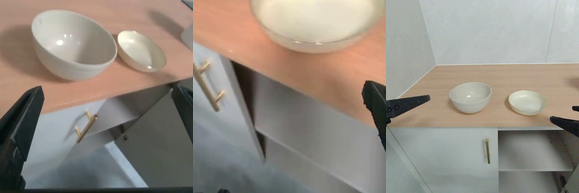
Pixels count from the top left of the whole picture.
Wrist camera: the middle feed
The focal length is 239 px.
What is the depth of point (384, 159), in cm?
51.0
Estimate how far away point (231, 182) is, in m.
0.93
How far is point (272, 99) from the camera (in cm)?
62.4
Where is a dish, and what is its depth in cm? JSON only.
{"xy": [317, 4], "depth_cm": 27.3}
